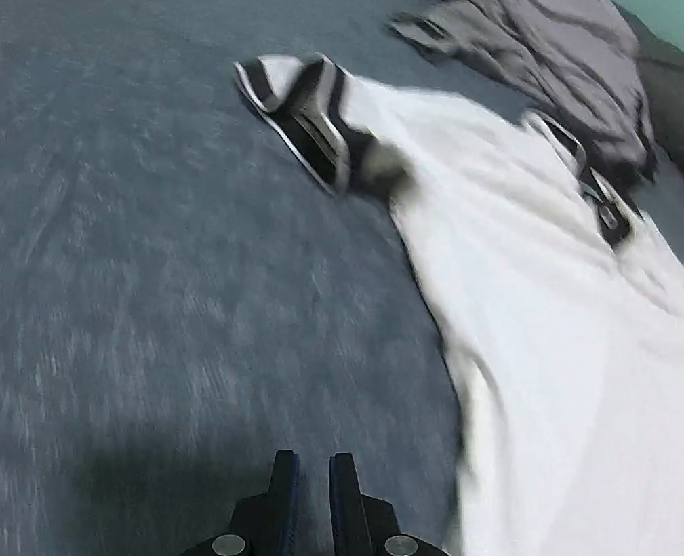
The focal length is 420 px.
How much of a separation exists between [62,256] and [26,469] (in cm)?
8.4

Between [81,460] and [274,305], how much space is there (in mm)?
98

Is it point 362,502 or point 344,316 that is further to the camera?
point 344,316

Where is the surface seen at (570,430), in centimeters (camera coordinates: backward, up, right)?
(-21.1, -8.4, 14.0)

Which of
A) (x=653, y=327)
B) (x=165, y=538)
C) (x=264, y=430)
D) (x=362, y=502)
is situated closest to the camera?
(x=362, y=502)

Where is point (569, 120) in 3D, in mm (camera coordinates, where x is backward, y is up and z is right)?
(-487, 230, 312)

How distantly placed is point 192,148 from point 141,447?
0.472 feet

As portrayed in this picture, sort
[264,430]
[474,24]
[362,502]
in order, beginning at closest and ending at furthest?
1. [362,502]
2. [264,430]
3. [474,24]

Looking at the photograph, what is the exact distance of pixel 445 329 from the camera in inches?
8.03

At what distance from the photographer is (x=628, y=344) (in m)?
0.286

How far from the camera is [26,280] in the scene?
129mm

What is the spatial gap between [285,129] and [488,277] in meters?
0.143

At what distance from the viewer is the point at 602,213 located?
33.5 cm

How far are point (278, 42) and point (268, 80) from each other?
0.230ft

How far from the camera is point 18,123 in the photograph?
159 millimetres

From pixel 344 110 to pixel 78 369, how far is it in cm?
18.8

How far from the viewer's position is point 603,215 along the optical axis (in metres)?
0.334

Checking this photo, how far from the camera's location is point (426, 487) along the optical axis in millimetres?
163

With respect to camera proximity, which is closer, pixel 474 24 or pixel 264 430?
pixel 264 430

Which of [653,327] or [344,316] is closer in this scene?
[344,316]

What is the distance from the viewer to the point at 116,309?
14.1cm

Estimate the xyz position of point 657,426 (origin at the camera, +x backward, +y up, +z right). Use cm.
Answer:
(-25.9, -10.7, 26.9)

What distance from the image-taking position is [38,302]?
128 millimetres
